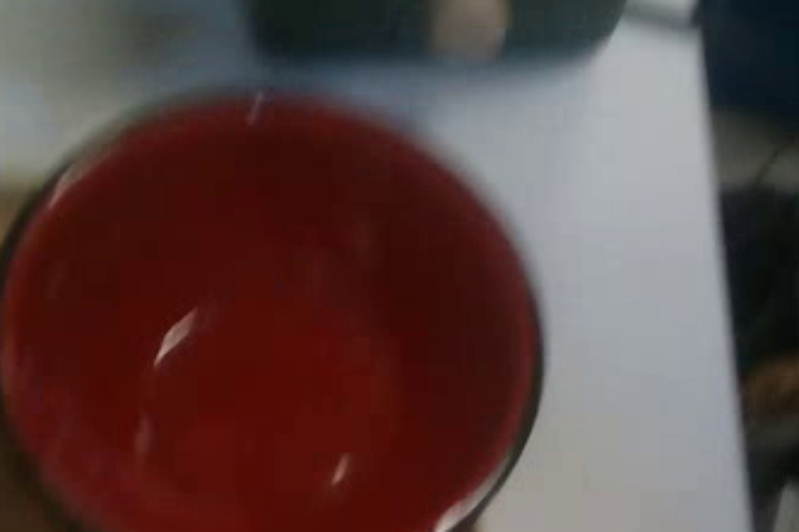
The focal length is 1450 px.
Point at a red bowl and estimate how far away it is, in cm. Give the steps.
Location: (263, 326)
Edge pixels: (47, 493), (476, 199)
Apparent size = √((476 − 47)² + (493 − 199)²) = 520 px
Real size ≈ 15.4 cm
Distance from the camera = focal length × real size / apparent size = 1450 × 15.4 / 520 = 42.9 cm
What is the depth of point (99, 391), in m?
0.44
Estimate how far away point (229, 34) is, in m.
0.53
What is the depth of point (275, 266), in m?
0.47
